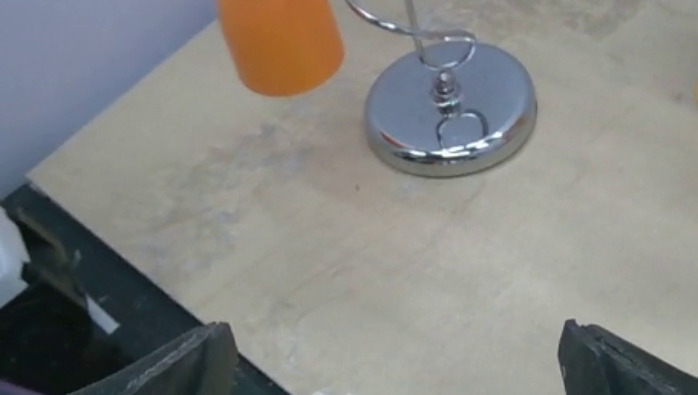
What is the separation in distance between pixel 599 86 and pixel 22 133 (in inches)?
21.60

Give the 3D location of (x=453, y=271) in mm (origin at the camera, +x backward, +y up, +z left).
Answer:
(-476, -54, -77)

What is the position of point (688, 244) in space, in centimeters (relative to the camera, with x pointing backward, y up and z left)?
(-43.9, -3.2, -23.5)

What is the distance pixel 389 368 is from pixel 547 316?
0.112 m

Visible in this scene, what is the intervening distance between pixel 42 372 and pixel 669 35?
1.788 feet

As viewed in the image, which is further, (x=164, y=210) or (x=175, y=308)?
(x=164, y=210)

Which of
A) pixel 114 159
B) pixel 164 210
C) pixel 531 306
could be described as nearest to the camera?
pixel 531 306

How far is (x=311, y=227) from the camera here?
0.535 metres

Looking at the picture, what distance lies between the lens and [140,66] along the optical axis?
73.9 cm

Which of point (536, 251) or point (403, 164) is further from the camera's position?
point (403, 164)

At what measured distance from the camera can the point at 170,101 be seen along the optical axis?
0.680 meters

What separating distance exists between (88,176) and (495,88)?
383mm

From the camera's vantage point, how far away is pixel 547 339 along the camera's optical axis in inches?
16.80

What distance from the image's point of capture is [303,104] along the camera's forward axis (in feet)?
2.060

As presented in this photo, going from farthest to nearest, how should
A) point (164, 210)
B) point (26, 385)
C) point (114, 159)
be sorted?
point (114, 159)
point (164, 210)
point (26, 385)

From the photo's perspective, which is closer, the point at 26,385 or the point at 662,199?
the point at 26,385

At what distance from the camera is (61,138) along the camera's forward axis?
71.0cm

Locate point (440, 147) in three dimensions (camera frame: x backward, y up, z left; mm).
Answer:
(-528, 40, -74)

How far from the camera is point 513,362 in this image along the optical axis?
1.388ft

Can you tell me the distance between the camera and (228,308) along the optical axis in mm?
508

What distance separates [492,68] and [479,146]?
0.087 metres

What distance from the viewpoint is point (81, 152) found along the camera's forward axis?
66.6 centimetres

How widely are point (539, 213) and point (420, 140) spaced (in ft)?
0.376
